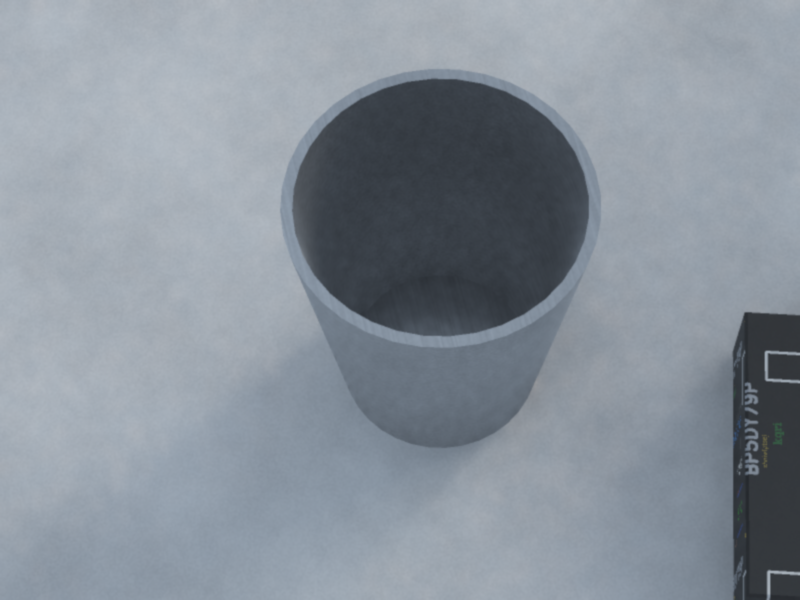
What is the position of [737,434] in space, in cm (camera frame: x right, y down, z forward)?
(9.3, 3.7, 55.7)

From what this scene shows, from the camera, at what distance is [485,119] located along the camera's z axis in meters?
0.53

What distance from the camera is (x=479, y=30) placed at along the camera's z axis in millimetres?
632

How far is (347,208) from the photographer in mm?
542

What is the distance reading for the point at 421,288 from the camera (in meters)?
0.59

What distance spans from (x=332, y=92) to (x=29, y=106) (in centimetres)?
9.4

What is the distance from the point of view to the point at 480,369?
503 mm

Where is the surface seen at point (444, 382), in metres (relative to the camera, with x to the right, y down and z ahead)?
(0.011, 0.021, 0.509)

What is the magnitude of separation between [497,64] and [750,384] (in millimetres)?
141

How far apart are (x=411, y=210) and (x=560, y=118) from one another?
0.07 metres

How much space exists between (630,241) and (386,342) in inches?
5.30

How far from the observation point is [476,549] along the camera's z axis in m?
0.55

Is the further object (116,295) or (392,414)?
(116,295)

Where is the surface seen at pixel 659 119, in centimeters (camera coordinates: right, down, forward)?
(7.9, -5.5, 61.6)

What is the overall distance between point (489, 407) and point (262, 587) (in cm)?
8.0

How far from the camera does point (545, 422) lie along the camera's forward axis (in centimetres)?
57.0

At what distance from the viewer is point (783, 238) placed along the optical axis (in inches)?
23.47

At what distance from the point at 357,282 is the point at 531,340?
83mm

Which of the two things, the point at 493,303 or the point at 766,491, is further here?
the point at 493,303

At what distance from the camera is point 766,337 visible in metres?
0.55
